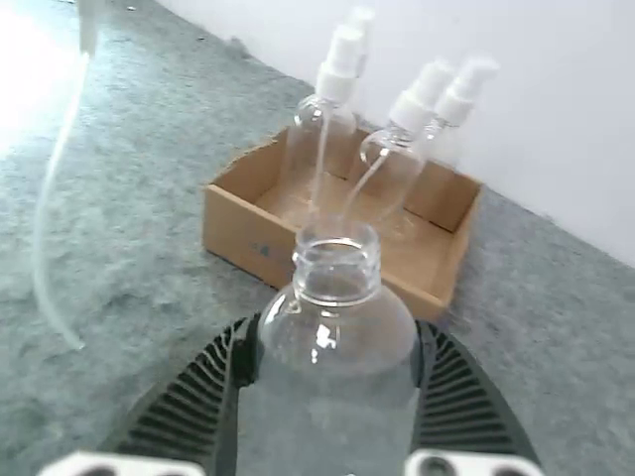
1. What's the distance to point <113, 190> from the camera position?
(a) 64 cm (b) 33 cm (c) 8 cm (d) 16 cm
(b)
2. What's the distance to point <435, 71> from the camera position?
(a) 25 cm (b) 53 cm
(a)
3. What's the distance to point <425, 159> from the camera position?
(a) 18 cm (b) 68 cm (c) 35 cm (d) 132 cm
(c)
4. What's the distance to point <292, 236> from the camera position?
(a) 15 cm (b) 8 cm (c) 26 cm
(c)
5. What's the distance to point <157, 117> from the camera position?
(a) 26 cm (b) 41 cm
(b)
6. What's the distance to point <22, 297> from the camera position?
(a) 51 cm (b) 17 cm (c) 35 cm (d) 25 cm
(d)
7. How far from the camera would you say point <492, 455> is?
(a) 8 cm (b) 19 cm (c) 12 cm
(a)
